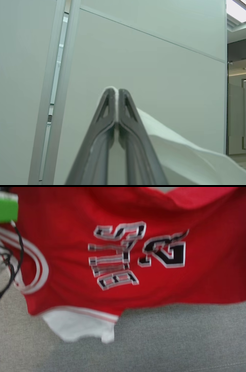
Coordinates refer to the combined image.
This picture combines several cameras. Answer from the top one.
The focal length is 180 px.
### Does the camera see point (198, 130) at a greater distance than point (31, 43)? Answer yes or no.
yes

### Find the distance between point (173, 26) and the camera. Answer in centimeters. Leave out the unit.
77.5

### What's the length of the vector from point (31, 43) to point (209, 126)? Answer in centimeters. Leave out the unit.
82.5

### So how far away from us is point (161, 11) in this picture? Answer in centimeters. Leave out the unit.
74.2

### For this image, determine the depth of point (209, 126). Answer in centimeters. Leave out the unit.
86.8

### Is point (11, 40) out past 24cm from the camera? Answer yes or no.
yes

